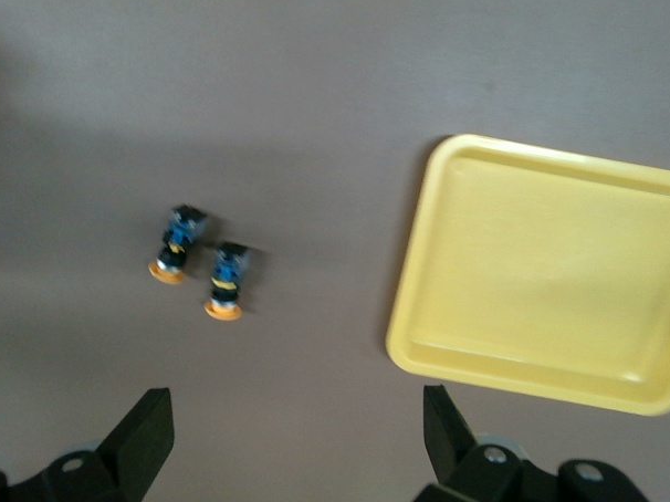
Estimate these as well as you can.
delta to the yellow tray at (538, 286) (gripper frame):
Right: 249mm, down: 30mm and forward: 305mm
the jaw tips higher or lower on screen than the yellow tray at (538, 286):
Lower
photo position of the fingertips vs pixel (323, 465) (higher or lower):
Higher
